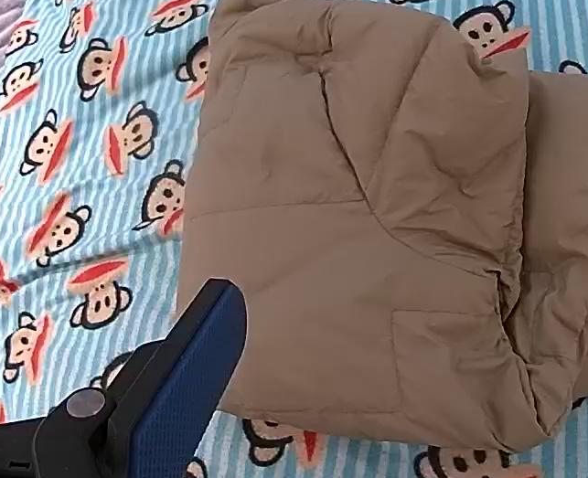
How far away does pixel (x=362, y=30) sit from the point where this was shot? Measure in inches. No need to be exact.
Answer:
14 inches
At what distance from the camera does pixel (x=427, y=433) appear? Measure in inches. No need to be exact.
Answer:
11 inches
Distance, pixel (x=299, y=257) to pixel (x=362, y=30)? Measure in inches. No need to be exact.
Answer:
6 inches
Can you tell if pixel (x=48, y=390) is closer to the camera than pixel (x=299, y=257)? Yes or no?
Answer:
no
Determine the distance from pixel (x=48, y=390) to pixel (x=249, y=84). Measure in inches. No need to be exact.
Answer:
14 inches
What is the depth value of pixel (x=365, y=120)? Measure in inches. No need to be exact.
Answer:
13 inches
